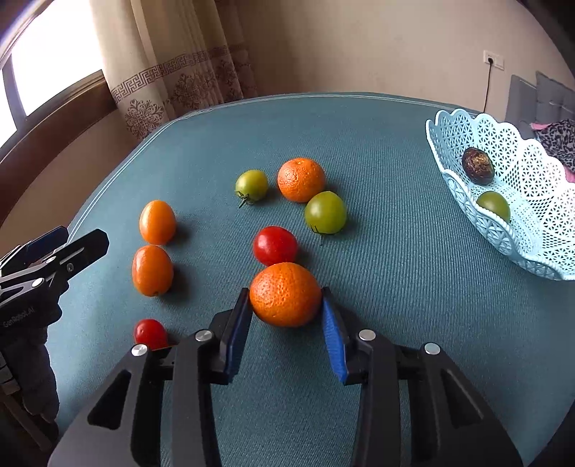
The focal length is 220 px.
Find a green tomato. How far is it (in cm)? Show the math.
Position in the image: (326, 213)
Endpoints: (304, 212), (346, 212)
Span in pixels = 346 − 304 = 42 px
Physical span ≈ 2.9 cm
Distance from the camera = focal length × physical span / span in pixels = 220 × 2.9 / 42 = 15.2 cm
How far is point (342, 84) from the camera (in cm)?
105.8
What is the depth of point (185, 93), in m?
0.583
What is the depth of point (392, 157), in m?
0.211
